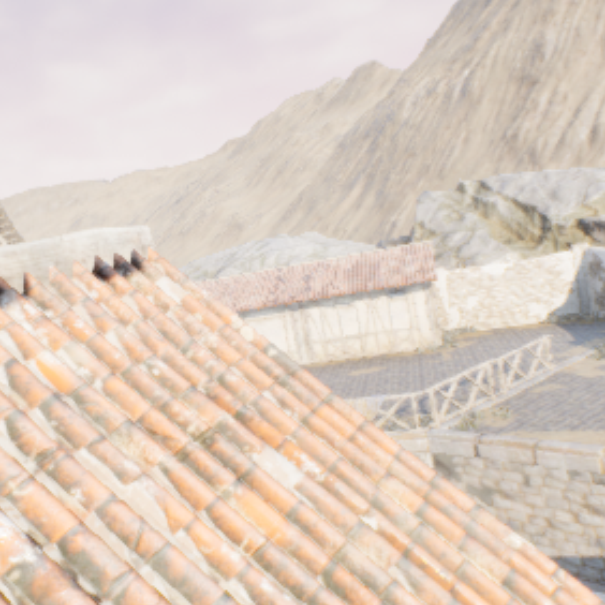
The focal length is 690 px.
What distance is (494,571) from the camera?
3.21 m

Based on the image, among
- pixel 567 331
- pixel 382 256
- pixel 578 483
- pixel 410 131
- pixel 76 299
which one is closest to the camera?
pixel 76 299

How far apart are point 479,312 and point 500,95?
4338cm

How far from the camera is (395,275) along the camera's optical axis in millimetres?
31560

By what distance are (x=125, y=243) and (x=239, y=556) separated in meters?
2.10

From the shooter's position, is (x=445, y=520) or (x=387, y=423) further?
(x=387, y=423)

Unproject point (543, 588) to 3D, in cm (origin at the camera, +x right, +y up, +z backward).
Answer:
(104, -129, -335)

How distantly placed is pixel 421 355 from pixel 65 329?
28.5m

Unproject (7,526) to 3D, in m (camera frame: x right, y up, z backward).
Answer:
(-0.79, -0.60, -1.70)

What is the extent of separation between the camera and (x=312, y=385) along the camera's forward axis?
373 centimetres

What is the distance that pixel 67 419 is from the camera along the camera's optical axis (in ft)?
7.35

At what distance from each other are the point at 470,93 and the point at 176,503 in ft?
254

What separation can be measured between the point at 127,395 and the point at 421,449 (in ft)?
57.0

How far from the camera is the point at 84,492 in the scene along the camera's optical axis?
6.66ft

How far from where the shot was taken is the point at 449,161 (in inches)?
2741

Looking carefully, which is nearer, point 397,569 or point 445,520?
point 397,569

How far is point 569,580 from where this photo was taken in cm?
352

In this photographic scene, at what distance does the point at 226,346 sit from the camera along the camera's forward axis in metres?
3.46

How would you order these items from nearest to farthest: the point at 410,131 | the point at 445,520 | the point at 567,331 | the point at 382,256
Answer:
the point at 445,520
the point at 567,331
the point at 382,256
the point at 410,131

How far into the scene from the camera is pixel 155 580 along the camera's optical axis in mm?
1960

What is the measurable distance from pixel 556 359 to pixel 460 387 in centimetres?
420

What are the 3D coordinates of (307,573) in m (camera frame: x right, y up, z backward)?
(0.00, -0.91, -2.33)
